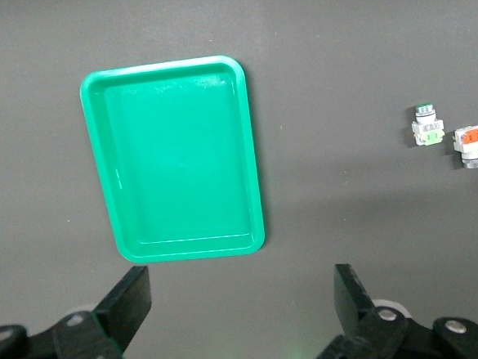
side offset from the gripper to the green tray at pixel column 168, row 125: Left 150 mm
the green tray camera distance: 535 mm
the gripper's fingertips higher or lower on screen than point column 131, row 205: Lower
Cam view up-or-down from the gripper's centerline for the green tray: Up
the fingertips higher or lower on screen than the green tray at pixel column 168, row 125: Lower
